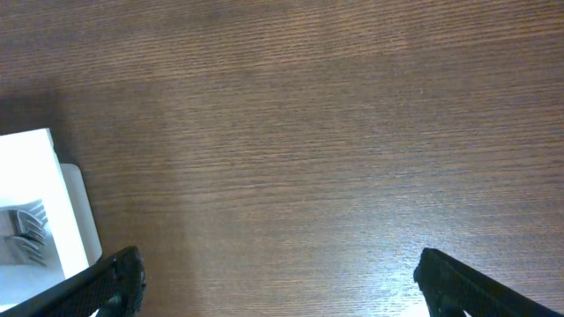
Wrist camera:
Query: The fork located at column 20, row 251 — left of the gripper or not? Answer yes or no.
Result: Yes.
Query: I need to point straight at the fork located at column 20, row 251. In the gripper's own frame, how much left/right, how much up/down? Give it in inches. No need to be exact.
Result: Left 8 inches, then down 4 inches.
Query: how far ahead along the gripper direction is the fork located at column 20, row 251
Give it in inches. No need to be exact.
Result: 4 inches.
